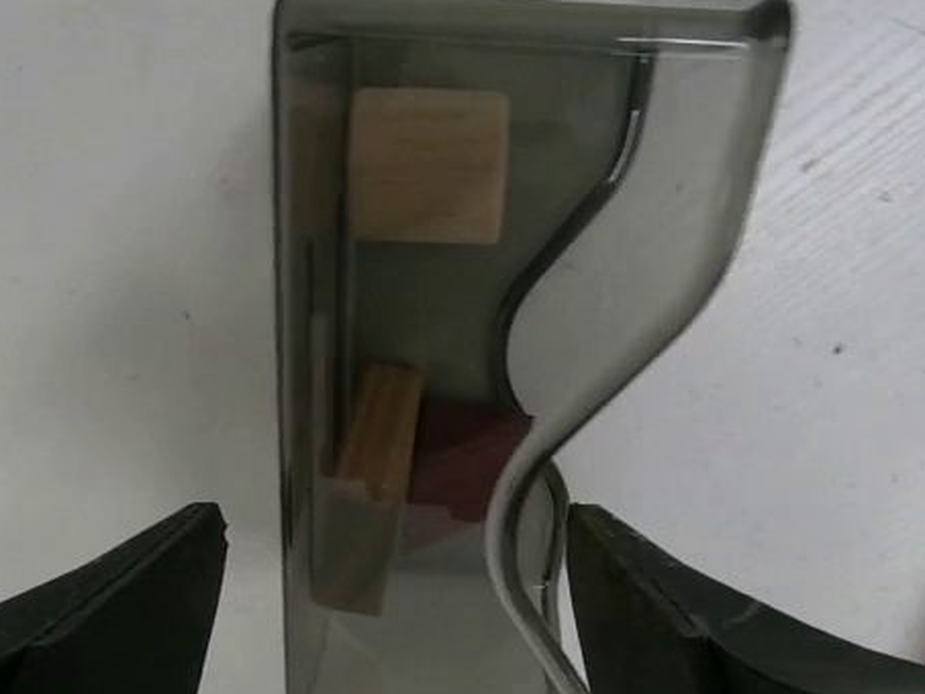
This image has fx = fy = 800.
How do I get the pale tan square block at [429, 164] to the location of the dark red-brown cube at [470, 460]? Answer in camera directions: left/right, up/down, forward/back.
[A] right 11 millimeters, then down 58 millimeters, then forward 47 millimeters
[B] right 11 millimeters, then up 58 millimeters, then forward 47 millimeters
A
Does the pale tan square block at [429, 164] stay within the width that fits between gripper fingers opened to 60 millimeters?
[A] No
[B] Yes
B
